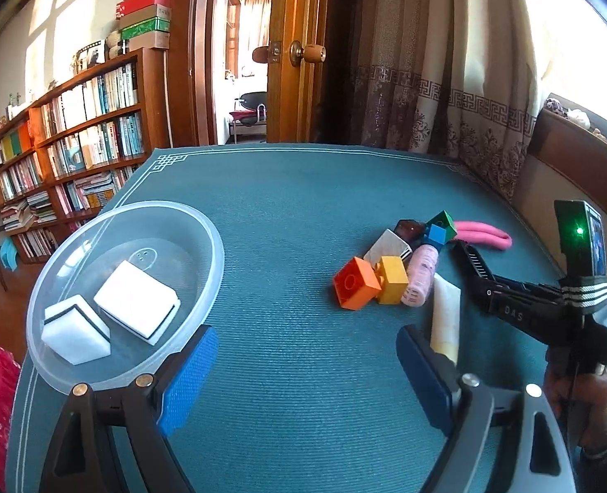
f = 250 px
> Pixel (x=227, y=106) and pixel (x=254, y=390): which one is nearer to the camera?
pixel (x=254, y=390)
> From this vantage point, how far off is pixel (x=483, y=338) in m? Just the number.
0.182
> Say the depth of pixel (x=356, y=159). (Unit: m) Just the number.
0.467
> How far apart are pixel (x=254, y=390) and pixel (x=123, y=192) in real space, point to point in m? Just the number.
0.389
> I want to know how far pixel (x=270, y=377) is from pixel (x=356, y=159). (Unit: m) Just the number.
0.422
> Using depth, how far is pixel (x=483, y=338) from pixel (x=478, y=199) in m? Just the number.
0.325
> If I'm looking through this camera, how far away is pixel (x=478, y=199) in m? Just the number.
0.398
